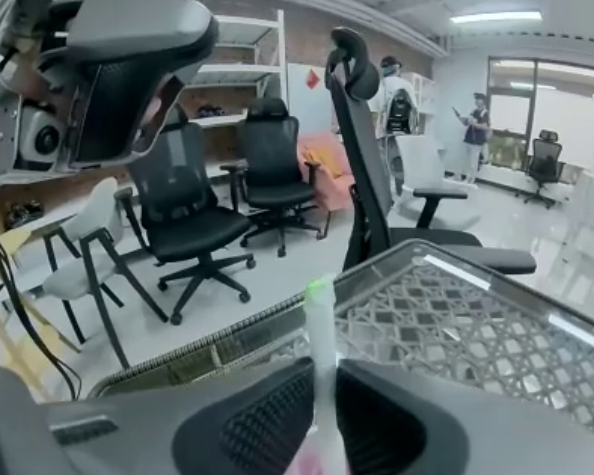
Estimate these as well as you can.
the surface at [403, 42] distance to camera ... 283 cm.
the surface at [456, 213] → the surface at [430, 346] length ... 125 cm.
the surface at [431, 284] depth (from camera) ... 33 cm.
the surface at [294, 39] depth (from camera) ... 215 cm.
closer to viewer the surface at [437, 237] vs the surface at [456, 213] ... The surface at [437, 237].
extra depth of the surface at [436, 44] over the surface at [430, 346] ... 243 cm.
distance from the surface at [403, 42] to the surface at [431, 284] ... 440 cm.
